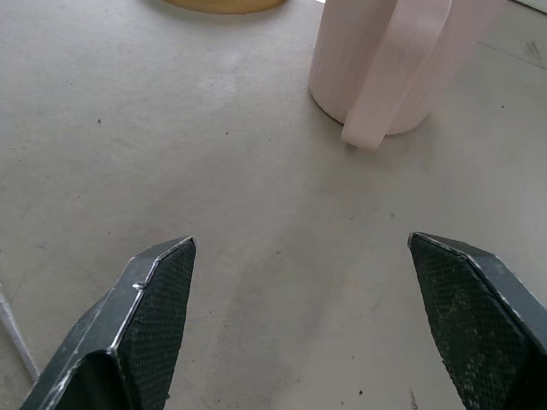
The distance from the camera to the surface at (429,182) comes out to 17.0 centimeters.
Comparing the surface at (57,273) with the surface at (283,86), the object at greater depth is the surface at (283,86).
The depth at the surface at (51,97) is 17.4 centimeters.
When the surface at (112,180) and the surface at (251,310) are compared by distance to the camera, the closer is the surface at (251,310).
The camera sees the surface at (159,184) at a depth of 15.3 centimeters.
